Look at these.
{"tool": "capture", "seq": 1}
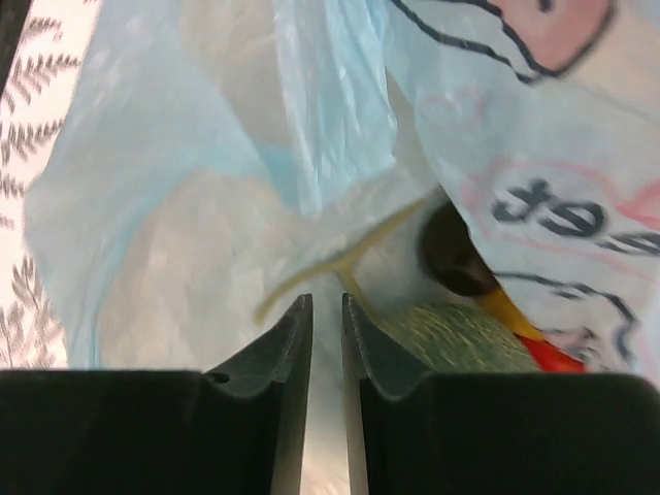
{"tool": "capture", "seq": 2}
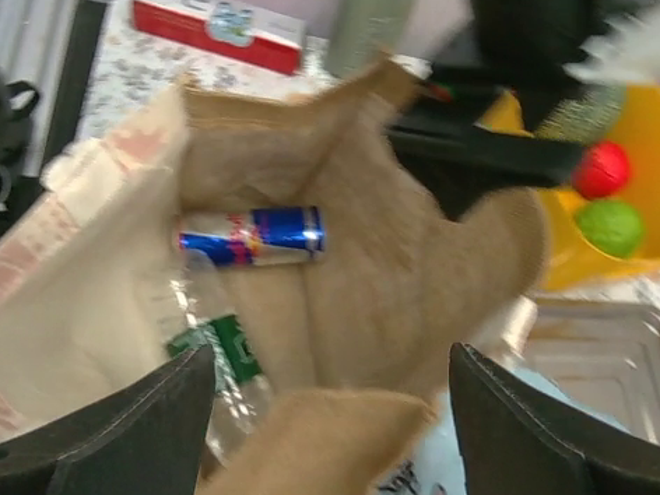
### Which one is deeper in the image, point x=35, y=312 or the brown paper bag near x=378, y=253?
brown paper bag near x=378, y=253

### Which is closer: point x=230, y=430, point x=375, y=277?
point x=230, y=430

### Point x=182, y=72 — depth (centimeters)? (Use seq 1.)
23.4

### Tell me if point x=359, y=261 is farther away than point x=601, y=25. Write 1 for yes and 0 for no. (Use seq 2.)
1

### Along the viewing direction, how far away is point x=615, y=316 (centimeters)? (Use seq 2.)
61.4

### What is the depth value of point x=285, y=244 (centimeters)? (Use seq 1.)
25.6

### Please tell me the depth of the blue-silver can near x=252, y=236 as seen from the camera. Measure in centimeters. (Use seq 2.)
48.3

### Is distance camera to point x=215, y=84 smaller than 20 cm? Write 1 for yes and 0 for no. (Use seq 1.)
0

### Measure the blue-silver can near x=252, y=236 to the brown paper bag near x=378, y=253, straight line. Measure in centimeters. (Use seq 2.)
11.1

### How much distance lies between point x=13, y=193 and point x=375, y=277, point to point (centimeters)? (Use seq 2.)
34.0

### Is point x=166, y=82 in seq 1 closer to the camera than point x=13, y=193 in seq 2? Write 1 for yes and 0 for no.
1

